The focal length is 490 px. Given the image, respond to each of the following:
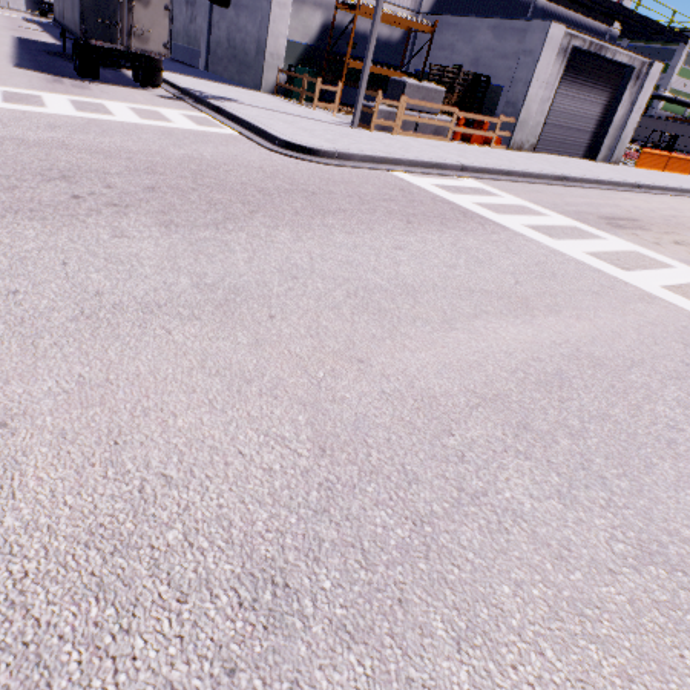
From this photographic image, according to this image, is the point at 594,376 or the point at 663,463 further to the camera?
the point at 594,376

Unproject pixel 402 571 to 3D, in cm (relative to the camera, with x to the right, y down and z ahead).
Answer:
(27, 109, 250)

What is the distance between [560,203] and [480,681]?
13045 mm

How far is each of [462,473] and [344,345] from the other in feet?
4.91

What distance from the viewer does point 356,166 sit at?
11.4m

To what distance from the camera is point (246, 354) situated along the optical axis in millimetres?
3777

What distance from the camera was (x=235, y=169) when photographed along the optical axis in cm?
888

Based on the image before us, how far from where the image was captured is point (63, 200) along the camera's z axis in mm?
5749

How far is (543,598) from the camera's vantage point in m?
2.55

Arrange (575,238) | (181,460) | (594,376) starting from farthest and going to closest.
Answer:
(575,238)
(594,376)
(181,460)

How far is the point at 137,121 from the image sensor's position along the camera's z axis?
432 inches

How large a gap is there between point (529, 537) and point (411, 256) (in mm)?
4391

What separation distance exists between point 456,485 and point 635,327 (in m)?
4.26

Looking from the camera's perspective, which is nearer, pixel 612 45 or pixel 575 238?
pixel 575 238

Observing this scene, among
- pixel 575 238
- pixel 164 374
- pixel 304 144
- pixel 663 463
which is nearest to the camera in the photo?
pixel 164 374

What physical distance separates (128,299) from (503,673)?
360cm

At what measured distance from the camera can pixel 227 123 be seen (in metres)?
13.0

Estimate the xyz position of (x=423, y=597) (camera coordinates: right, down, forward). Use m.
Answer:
(0.36, 1.16, 2.41)

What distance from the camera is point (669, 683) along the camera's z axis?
233cm

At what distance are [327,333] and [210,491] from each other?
6.51ft

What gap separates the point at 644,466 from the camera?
12.0 ft

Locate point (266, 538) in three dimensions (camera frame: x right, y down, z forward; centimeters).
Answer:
(-39, 94, 247)

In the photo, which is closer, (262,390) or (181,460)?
(181,460)
